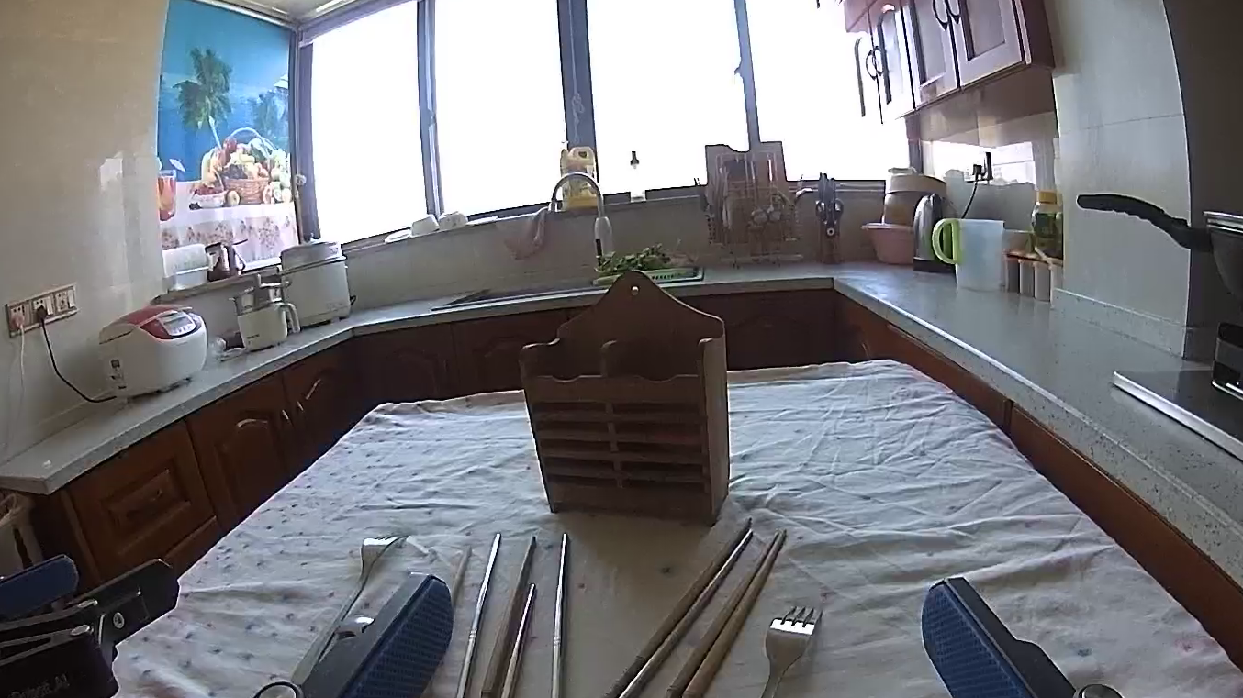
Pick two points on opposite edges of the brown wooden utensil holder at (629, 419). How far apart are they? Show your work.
True span ≈ 19.4 cm
Edges: (621, 275), (627, 515)
Span in the image = sqrt((627 - 621)^2 + (515 - 275)^2) = 240 px
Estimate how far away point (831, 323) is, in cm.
145.7
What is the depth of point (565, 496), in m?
0.455
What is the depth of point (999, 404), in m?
0.594
